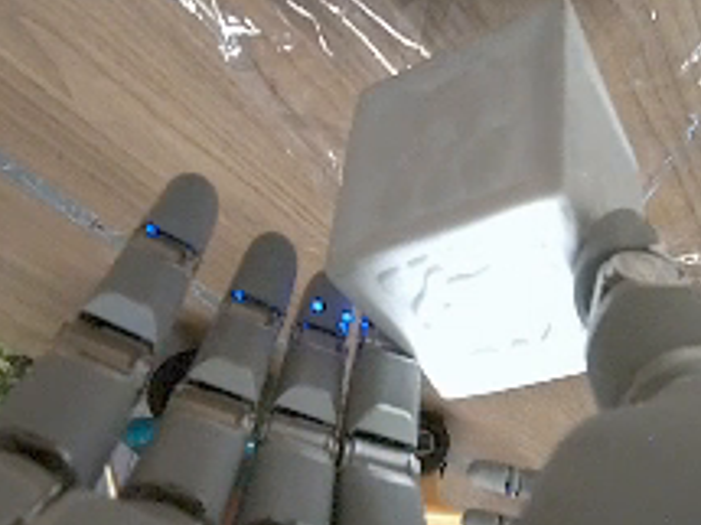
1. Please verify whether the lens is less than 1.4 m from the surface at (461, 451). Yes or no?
Yes.
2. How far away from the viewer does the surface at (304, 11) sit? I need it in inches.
9.6
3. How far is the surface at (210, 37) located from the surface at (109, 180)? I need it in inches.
4.7
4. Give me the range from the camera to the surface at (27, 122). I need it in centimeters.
33.4
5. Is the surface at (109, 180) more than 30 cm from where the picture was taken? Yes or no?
Yes.
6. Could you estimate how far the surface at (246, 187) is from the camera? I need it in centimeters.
33.5
